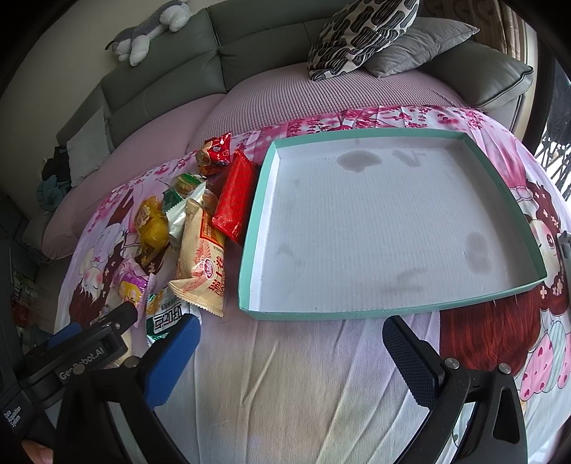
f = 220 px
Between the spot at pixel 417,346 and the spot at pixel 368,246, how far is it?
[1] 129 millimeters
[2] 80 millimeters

1

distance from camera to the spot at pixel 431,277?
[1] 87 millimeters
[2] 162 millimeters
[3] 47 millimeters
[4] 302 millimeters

2

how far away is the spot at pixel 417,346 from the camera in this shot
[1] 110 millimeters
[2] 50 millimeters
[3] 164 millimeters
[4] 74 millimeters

4

